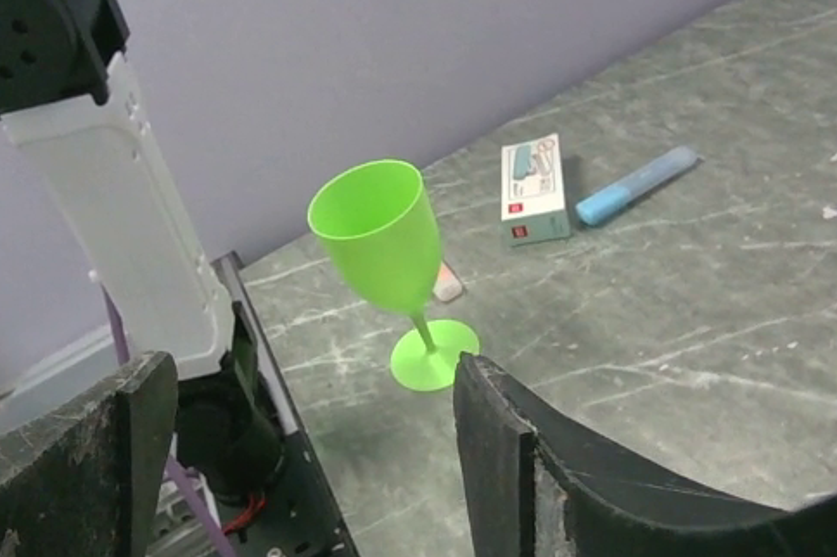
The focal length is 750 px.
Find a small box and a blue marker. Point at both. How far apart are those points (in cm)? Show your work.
Small box: at (536, 218), depth ≈ 64.6 cm
Blue marker: at (678, 160), depth ≈ 66.0 cm
Difference across the image ≈ 14.0 cm
Depth difference = 66.0 - 64.6 = 1.4 cm
Total distance = √(difference across the image² + depth difference²) = √(14.0² + 1.4²) = 14.1 cm
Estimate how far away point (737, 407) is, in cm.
48.2
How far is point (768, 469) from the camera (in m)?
0.445
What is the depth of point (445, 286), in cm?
65.7
